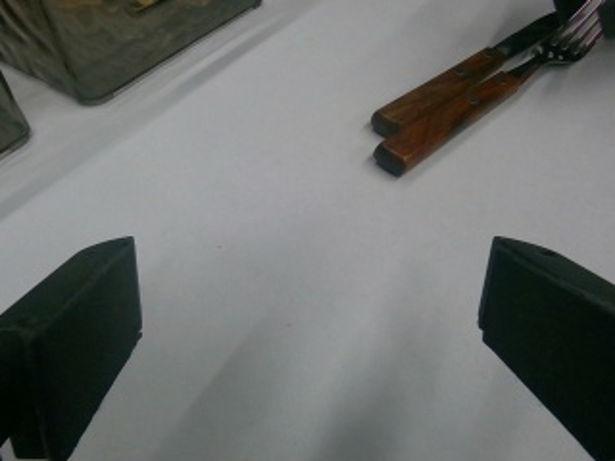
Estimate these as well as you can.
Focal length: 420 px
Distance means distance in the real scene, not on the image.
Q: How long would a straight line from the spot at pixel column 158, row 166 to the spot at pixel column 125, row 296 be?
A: The distance is about 10.4 cm.
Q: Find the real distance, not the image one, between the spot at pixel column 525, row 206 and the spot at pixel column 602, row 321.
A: approx 12.4 cm
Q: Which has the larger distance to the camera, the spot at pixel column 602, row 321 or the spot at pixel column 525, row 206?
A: The spot at pixel column 525, row 206 lies farther out.
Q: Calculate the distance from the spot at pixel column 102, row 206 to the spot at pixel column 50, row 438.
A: About 11.5 cm apart.
